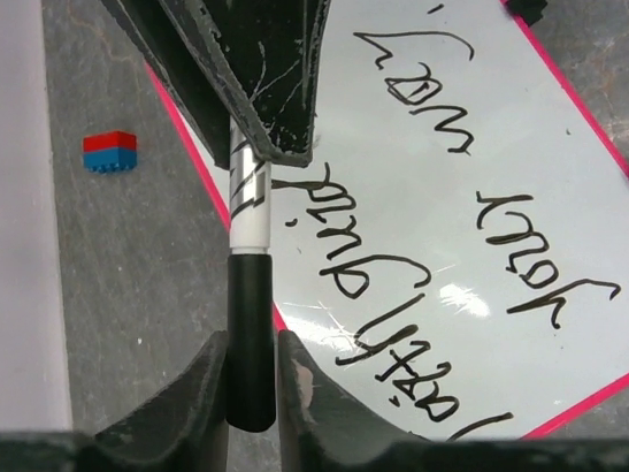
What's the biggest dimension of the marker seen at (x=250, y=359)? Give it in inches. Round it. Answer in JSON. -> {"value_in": 3}
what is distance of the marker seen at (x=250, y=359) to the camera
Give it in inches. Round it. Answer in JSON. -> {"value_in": 5}
